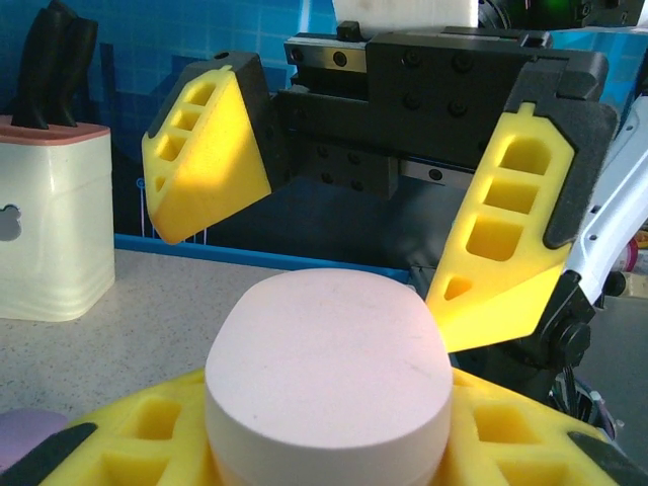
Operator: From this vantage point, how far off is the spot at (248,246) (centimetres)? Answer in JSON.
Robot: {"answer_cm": 69.8}
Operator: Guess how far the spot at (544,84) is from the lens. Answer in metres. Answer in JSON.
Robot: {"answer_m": 0.100}
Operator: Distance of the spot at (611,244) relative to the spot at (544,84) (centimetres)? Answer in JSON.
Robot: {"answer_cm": 30.0}
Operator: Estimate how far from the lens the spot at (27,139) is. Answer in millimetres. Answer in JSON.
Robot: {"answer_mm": 358}
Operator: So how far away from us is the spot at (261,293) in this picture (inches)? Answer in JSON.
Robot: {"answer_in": 3.1}
